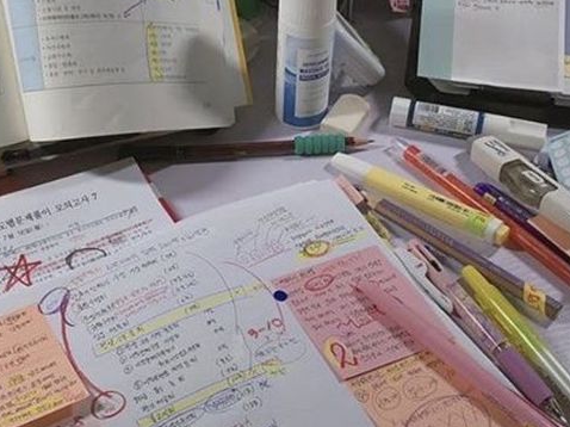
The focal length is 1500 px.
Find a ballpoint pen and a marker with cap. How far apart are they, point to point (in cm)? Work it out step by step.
Ballpoint pen: pixel (506, 216), depth ≈ 82.6 cm
Marker with cap: pixel (421, 199), depth ≈ 82.0 cm
Gap in the image plane ≈ 4.8 cm
Depth gap = 82.6 − 82.0 = 0.6 cm
Straight-line distance = √(gap in the image plane² + depth gap²) = √(4.8² + 0.6²) = 4.8 cm
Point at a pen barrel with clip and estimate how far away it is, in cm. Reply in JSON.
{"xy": [468, 369], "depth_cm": 73.9}
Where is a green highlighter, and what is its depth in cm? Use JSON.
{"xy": [546, 363], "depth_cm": 75.0}
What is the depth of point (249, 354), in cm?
74.9
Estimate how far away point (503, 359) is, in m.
0.746
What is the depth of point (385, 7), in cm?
96.5
